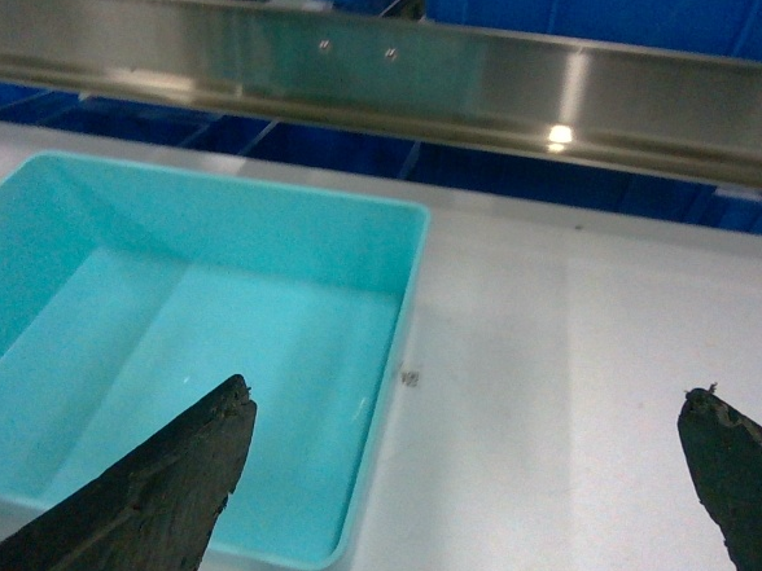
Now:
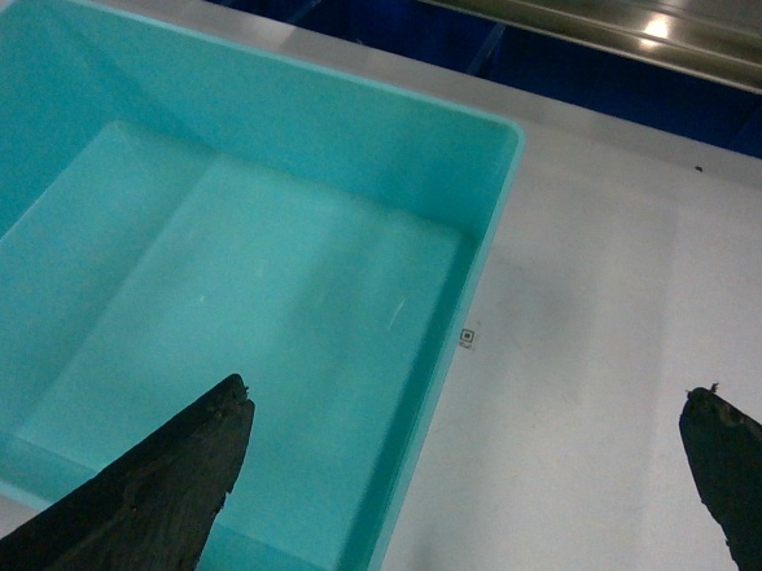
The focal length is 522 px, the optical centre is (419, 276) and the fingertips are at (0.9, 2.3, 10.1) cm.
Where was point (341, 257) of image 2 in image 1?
[302, 328]
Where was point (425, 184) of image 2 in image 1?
[361, 263]
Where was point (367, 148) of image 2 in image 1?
[312, 240]
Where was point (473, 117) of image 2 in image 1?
[390, 205]
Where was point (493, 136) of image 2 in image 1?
[406, 218]
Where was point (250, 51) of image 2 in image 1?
[213, 178]
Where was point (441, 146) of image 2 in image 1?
[369, 232]
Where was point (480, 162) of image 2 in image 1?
[399, 239]
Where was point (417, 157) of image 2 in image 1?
[352, 242]
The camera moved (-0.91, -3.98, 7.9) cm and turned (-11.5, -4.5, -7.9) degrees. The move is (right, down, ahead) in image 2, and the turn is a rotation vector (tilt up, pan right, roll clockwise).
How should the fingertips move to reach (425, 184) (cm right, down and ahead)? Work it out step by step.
Match in image 1: (361, 263)
Lens distortion: small
With the camera's turn undone = (361, 263) rotated by (11.5, 4.5, 7.9) degrees = (411, 152)
Parallax in y = 152 - 184 = -32 px
Pixels from centre = 152 - 276 = -124 px
Depth = (focal length * move down - pixels from centre * move ahead) / parallax = (522 * (-3.98) - (-124) * 7.9) / (-32) = (-2077.56 - (-979.6)) / (-32) = -1097.96 / (-32) = 34.3 cm
Right of the camera = (x - centre x) * depth / focal length = (425 - 419) * 34.3 / 522 = 0.4 cm
Down from the camera = (y - centre y) * depth / focal length = (184 - 276) * 34.3 / 522 = -6.0 cm
Offset = (right, down, depth) - fingertips = (0.4, -6.0, 34.3) - (0.9, 2.3, 10.1) = (-0.5, -8.3, 24.2) cm
Would the fingertips close on that exact spot? no
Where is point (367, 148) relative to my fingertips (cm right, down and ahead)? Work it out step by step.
Match in image 1: (312, 240)
Lens distortion: small
With the camera's turn undone = (312, 240) rotated by (11.5, 4.5, 7.9) degrees = (364, 121)
Parallax in y = 121 - 148 = -27 px
Pixels from centre = 121 - 276 = -155 px
Depth = (focal length * move down - pixels from centre * move ahead) / parallax = (522 * (-3.98) - (-155) * 7.9) / (-27) = (-2077.56 - (-1224.5)) / (-27) = -853.06 / (-27) = 31.6 cm
Right of the camera = (x - centre x) * depth / focal length = (367 - 419) * 31.6 / 522 = -3.1 cm
Down from the camera = (y - centre y) * depth / focal length = (148 - 276) * 31.6 / 522 = -7.7 cm
Offset = (right, down, depth) - fingertips = (-3.1, -7.7, 31.6) - (0.9, 2.3, 10.1) = (-4.0, -10.0, 21.5) cm
Would the fingertips close on that exact spot? no
